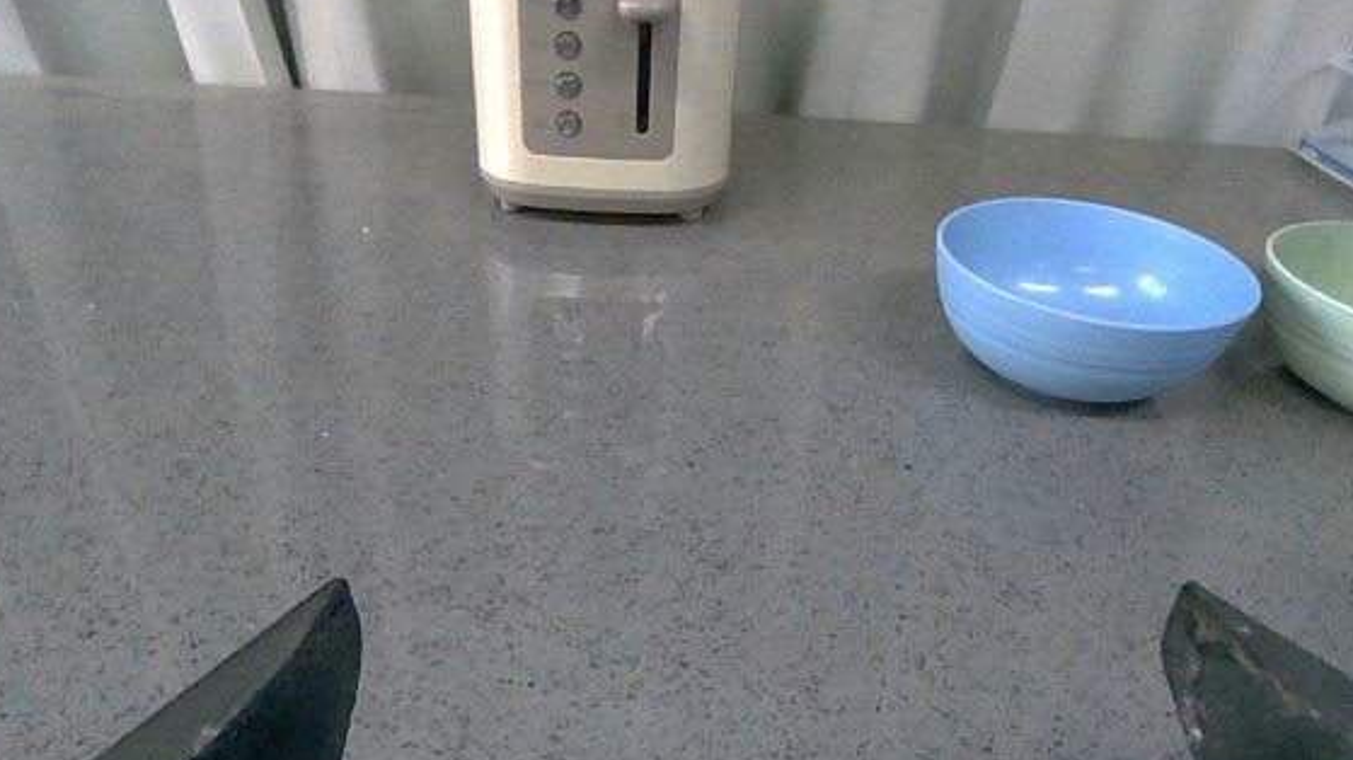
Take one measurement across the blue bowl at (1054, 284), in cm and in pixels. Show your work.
True span ≈ 12.4 cm
Edge pixels: (942, 300), (1259, 300)
Span in pixels = 1259 - 942 = 317 px
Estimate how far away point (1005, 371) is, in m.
0.41
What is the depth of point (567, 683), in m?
0.28
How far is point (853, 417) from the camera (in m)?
0.40
